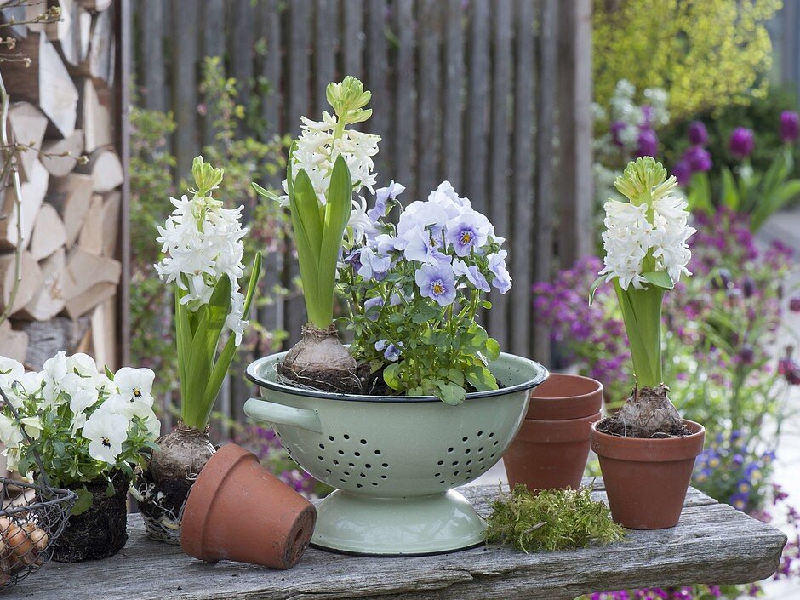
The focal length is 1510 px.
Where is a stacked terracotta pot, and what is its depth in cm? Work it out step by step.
Position in the image: (555, 434)
Opposite edges: (528, 489), (583, 377)
Apparent size = sqrt((583 - 528)^2 + (489 - 377)^2) = 125 px
Real size ≈ 11.6 cm
Distance from the camera = focal length * real size / apparent size = 1510 * 11.6 / 125 = 140.1 cm
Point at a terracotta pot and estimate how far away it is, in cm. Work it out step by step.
Position in the image: (245, 513)
Opposite edges: (191, 490), (309, 541)
Apparent size = sqrt((309 - 191)^2 + (541 - 490)^2) = 129 px
Real size ≈ 10.6 cm
Distance from the camera = focal length * real size / apparent size = 1510 * 10.6 / 129 = 124.1 cm
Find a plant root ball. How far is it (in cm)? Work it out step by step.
Position in the image: (175, 471)
Opposite edges: (153, 517), (195, 429)
Apparent size = sqrt((195 - 153)^2 + (517 - 429)^2) = 98 px
Real size ≈ 8.5 cm
Distance from the camera = focal length * real size / apparent size = 1510 * 8.5 / 98 = 131.0 cm
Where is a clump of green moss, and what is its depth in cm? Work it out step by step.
Position in the image: (550, 520)
Opposite edges: (488, 518), (623, 528)
Apparent size = sqrt((623 - 488)^2 + (528 - 518)^2) = 135 px
Real size ≈ 11.6 cm
Distance from the camera = focal length * real size / apparent size = 1510 * 11.6 / 135 = 129.7 cm
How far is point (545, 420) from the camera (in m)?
1.399
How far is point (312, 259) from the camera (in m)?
1.300
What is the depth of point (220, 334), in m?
1.305
